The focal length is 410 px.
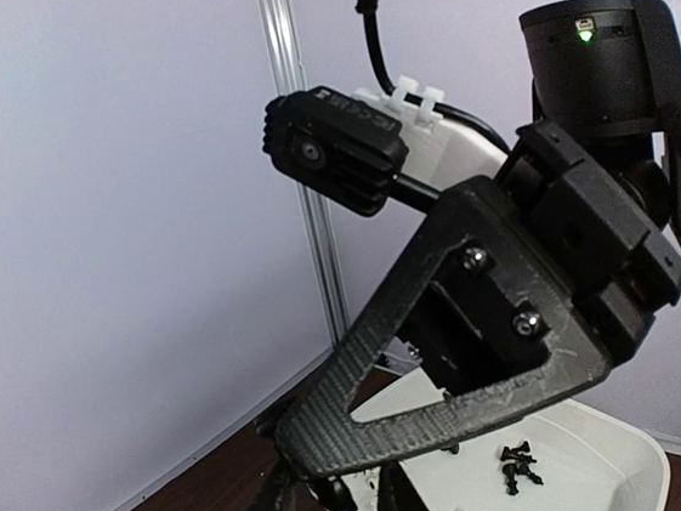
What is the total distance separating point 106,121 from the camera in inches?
16.77

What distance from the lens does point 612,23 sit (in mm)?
115

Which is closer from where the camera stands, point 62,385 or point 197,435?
point 62,385

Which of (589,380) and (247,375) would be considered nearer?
(589,380)

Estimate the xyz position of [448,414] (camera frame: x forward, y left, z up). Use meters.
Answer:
(0.083, -0.024, -0.035)

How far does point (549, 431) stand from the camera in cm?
43.3

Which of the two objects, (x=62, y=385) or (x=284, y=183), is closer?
(x=62, y=385)

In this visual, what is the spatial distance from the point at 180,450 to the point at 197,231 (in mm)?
329

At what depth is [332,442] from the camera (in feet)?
0.267

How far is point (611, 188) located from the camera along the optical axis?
9.2 centimetres

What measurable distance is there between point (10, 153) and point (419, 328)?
1.528ft

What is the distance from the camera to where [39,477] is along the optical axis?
0.371 m

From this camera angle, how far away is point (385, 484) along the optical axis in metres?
0.079

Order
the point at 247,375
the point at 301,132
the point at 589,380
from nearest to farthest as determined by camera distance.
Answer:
the point at 589,380
the point at 301,132
the point at 247,375

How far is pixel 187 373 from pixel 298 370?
22.5cm

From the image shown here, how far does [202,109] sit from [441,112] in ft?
1.564

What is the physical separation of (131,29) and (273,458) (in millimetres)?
608

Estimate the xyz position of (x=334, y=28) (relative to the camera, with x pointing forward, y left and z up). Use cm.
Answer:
(53.9, 0.8, 33.3)

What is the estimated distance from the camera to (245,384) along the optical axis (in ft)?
2.052

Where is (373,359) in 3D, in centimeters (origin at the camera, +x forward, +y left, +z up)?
(9.1, -0.7, -2.4)

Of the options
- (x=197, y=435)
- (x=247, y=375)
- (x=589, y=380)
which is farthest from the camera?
(x=247, y=375)

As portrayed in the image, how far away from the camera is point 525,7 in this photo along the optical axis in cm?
36.2

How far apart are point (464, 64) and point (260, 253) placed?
1.321 feet
